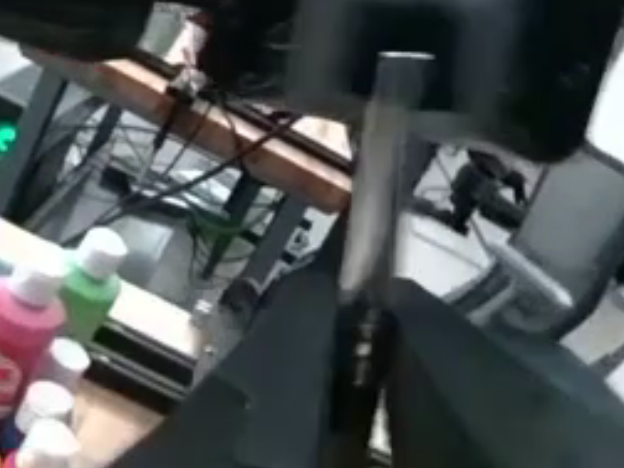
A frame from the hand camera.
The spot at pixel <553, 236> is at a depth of 2.56 m.
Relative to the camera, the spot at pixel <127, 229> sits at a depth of 2.77 m.
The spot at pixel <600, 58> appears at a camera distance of 0.14 m.
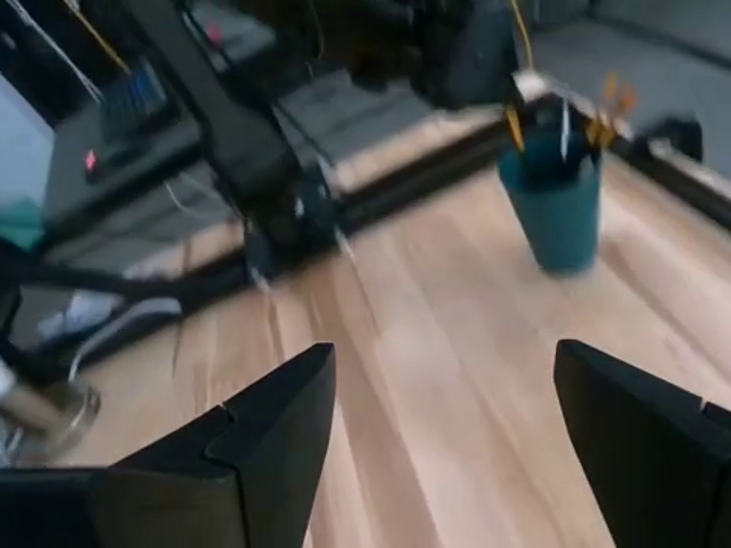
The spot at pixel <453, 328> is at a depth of 0.44 m.
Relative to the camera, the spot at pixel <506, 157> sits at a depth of 0.41 m.
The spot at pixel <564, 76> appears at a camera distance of 2.40 m.
